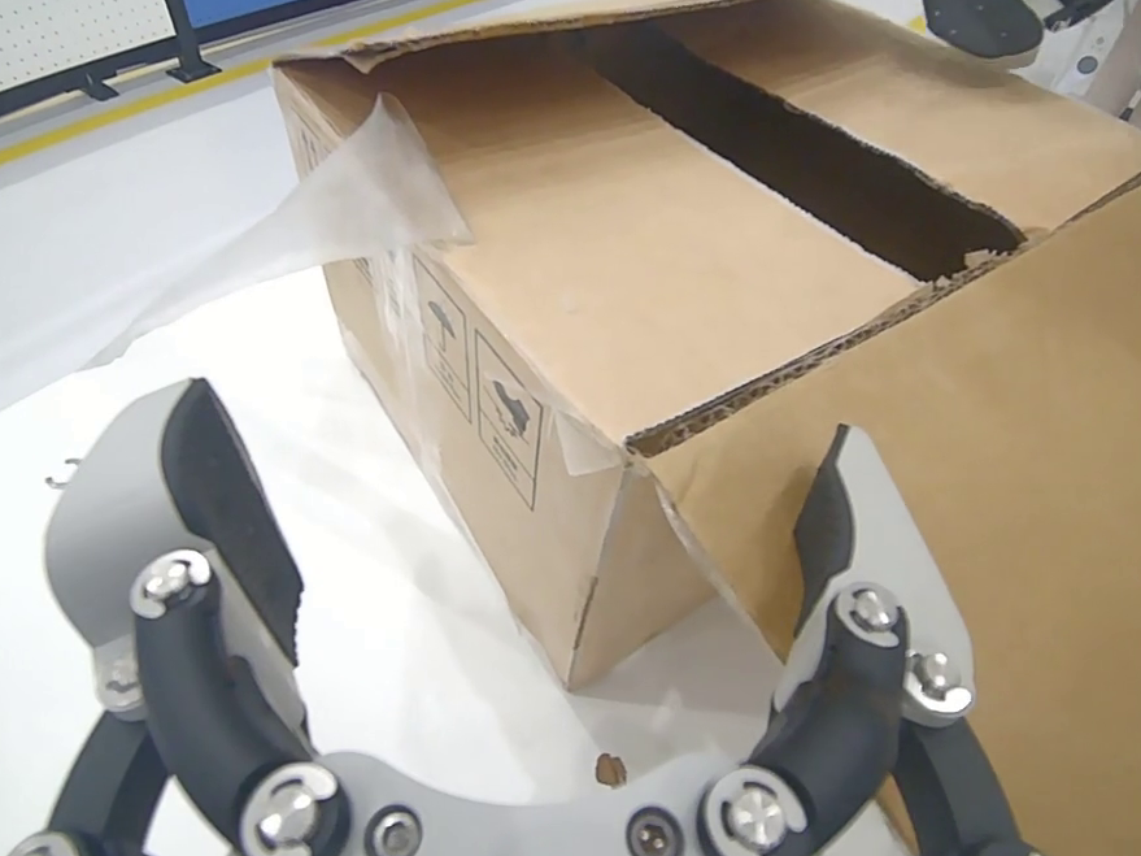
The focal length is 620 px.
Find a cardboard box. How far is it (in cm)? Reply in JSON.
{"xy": [754, 216], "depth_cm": 19.3}
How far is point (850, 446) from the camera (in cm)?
11.1
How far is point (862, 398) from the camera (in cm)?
14.4
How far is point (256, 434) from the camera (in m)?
0.33
